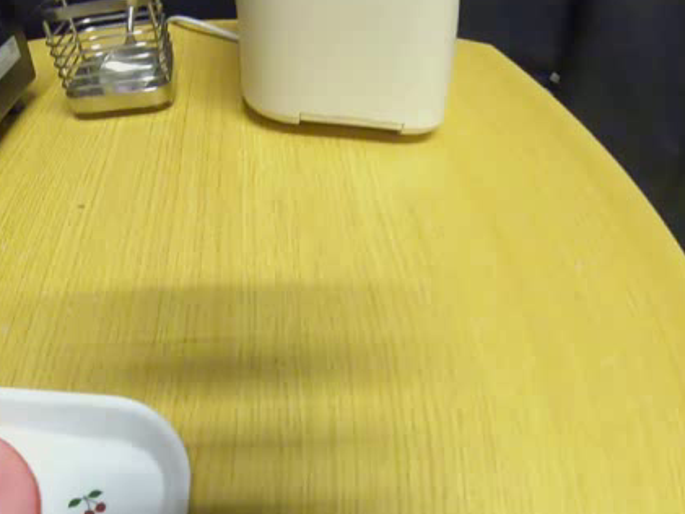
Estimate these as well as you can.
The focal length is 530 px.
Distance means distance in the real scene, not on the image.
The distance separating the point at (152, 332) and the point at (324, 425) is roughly 8.3 cm.
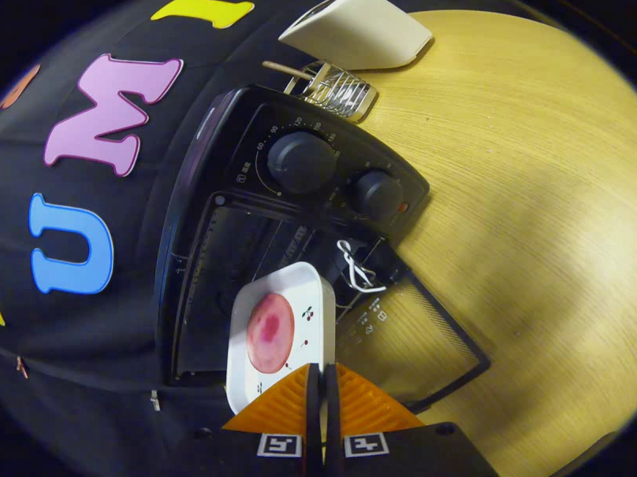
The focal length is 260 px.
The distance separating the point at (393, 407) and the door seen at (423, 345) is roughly 13.6 cm.
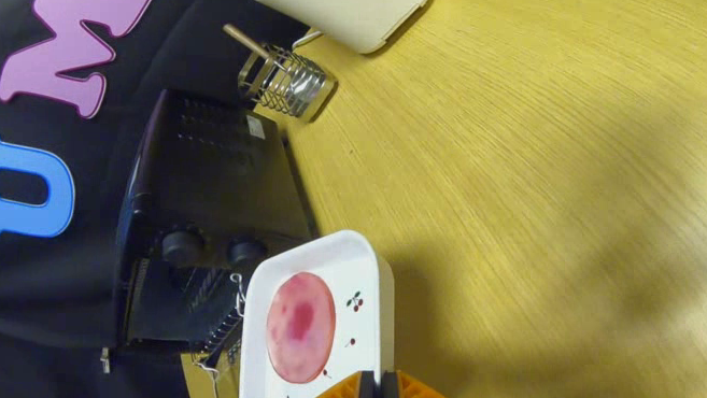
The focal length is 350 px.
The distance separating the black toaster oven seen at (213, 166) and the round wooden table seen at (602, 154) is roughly 33.3 cm.
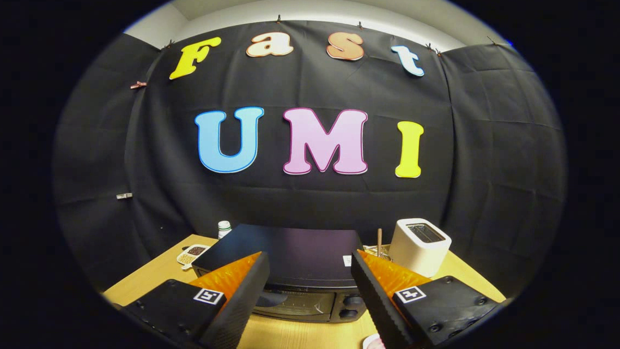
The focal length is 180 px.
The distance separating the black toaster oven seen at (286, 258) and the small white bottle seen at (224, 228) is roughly 29.0 cm.
